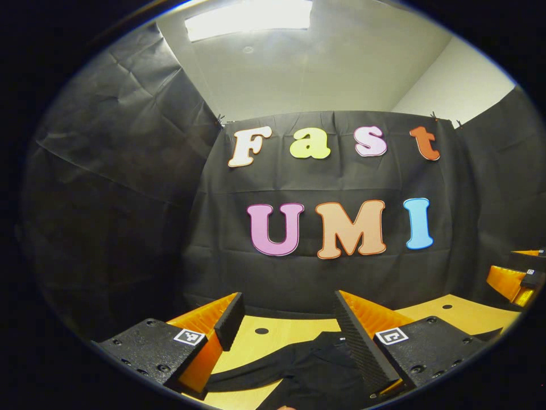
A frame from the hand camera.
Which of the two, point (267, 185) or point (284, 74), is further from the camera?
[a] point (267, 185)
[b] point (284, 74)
[b]
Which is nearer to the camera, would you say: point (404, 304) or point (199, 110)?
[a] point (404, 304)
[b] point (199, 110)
[a]
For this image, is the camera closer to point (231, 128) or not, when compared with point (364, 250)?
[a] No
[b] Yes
[a]
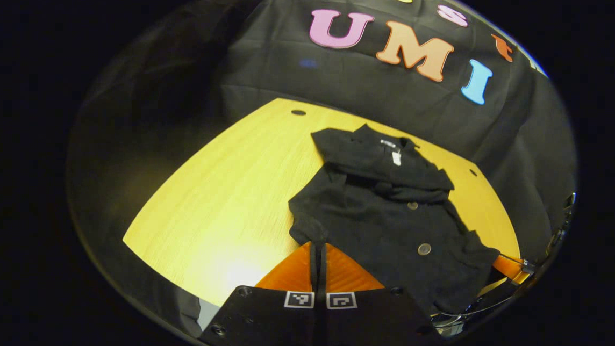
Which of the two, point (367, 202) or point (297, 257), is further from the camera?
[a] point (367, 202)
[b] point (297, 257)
[a]
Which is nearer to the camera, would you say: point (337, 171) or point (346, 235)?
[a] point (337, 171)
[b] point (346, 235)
[b]
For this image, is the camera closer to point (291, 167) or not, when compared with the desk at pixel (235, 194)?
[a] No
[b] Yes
[a]
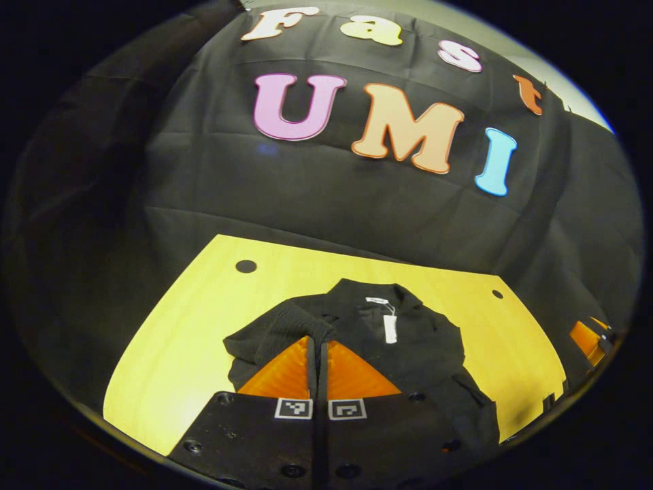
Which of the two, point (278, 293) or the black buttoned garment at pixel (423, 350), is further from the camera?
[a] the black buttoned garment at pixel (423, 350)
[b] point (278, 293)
[b]
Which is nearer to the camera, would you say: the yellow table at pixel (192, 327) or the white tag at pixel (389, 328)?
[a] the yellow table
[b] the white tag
[a]
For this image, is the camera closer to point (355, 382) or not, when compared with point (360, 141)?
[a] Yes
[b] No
[a]
